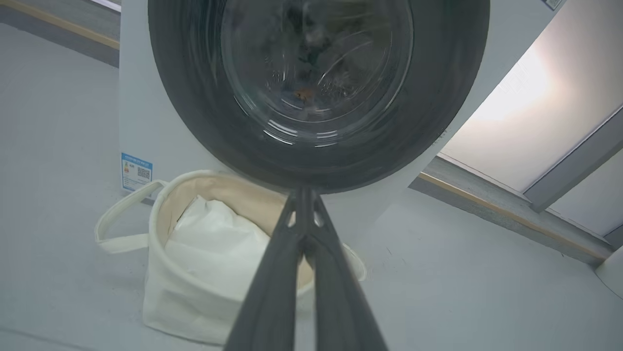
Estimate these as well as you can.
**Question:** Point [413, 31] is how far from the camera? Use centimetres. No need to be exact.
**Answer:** around 35 cm

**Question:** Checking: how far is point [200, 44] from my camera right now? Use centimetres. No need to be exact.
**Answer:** around 37 cm

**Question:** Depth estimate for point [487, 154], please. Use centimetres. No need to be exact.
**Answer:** around 163 cm

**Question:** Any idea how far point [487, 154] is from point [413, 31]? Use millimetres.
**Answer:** around 1672 mm

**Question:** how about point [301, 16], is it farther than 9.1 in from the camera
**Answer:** yes

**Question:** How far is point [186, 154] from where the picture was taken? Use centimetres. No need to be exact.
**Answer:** around 51 cm

